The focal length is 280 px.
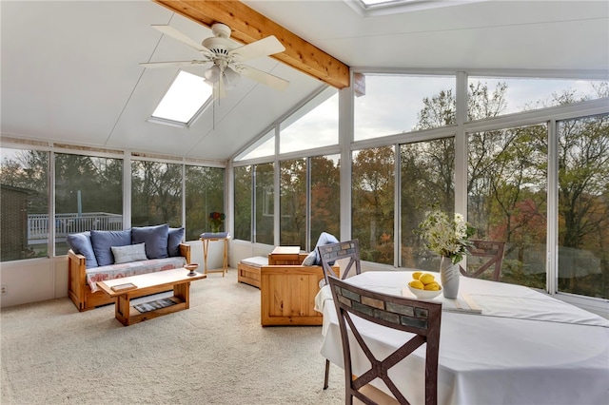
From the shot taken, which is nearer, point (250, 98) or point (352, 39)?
point (352, 39)

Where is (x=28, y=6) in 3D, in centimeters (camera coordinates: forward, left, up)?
(230, 224, 160)

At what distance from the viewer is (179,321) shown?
10.9 feet

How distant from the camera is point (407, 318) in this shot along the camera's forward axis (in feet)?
3.54

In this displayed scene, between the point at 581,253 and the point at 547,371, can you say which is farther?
the point at 581,253

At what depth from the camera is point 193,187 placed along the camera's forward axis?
18.9ft

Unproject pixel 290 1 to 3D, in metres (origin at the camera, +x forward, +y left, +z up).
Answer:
(2.47, 0.12, 1.75)

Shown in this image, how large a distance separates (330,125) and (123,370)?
384cm

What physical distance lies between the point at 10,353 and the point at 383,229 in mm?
4117

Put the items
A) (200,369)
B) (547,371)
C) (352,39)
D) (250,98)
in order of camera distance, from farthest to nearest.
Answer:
1. (250,98)
2. (352,39)
3. (200,369)
4. (547,371)

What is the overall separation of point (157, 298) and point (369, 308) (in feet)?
12.8

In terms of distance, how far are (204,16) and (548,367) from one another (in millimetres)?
3051

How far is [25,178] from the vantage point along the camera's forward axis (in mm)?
3947

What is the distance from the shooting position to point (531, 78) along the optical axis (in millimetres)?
2791

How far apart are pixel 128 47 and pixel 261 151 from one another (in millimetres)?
2878

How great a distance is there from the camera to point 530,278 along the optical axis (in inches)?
110

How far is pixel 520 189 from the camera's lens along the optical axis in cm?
282

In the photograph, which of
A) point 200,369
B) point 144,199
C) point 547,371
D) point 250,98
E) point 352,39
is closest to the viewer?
point 547,371

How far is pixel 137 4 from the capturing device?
2.49 metres

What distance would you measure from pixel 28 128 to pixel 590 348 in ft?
18.9

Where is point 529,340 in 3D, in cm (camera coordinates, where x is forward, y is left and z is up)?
(127, -101, -62)

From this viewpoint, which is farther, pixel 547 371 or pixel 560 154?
pixel 560 154

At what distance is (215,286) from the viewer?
469 cm
